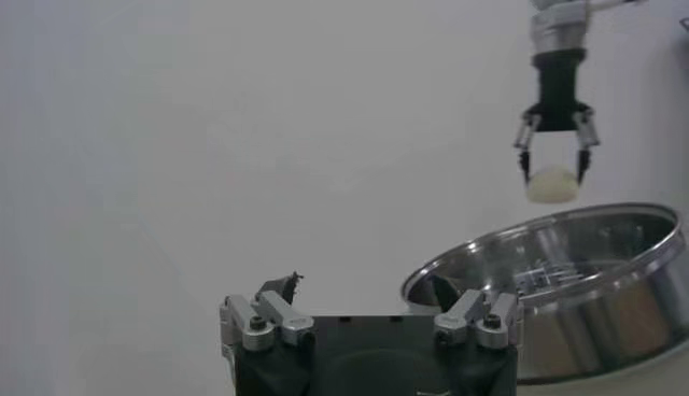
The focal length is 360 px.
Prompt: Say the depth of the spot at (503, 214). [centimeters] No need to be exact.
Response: ~73 centimeters

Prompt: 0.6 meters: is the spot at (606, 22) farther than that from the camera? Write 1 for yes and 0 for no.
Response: 1

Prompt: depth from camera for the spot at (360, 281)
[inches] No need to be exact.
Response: ~28 inches

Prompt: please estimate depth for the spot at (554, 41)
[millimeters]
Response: ~445 millimeters

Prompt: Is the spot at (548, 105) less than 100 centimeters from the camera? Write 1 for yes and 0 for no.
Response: 1

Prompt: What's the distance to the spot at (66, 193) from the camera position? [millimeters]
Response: ~635 millimeters

